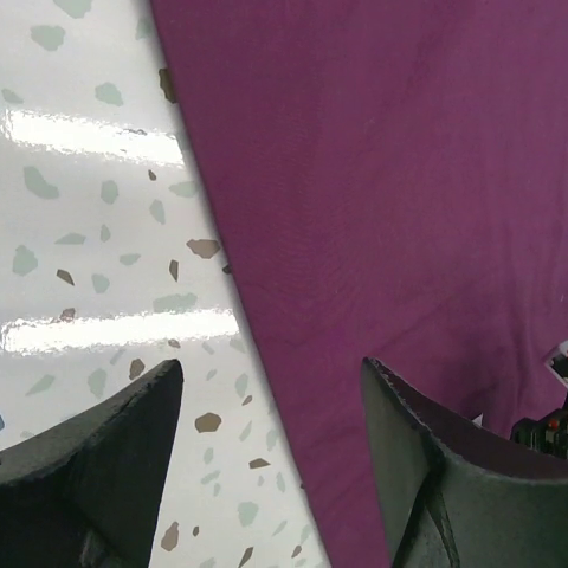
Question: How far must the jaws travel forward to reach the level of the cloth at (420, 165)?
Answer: 0.232 metres

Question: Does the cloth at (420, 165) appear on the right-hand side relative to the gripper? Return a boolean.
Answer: true

